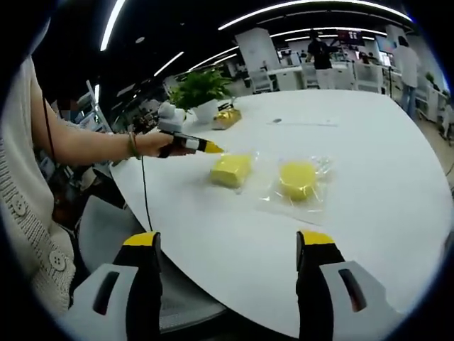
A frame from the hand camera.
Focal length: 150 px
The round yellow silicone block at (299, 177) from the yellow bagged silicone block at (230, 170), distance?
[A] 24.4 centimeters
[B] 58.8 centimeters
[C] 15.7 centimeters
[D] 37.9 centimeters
C
